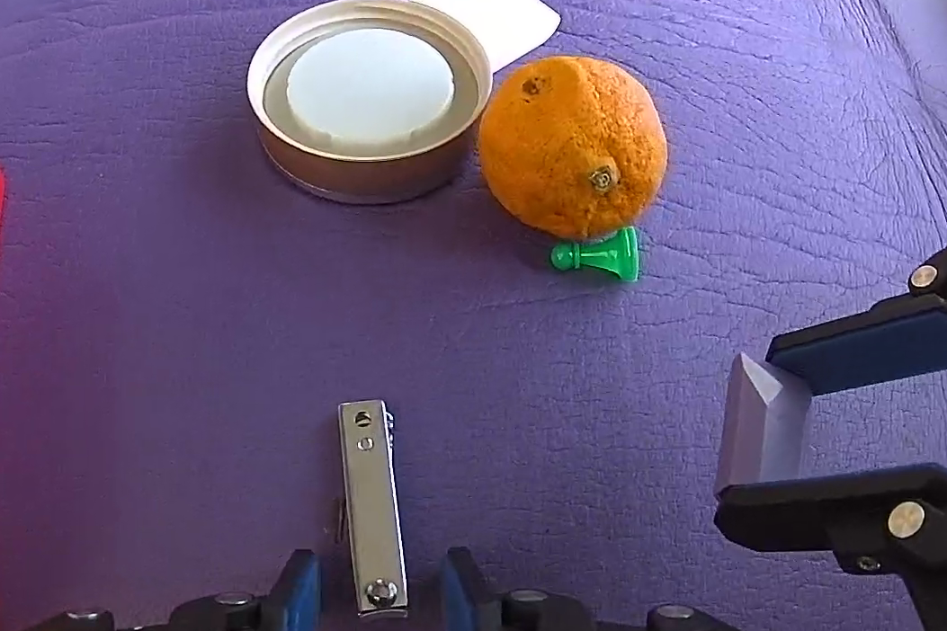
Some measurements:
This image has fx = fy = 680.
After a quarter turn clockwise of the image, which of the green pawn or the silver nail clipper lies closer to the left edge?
the silver nail clipper
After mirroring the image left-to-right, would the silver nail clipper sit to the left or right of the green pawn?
right
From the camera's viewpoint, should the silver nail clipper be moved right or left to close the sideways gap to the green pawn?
right
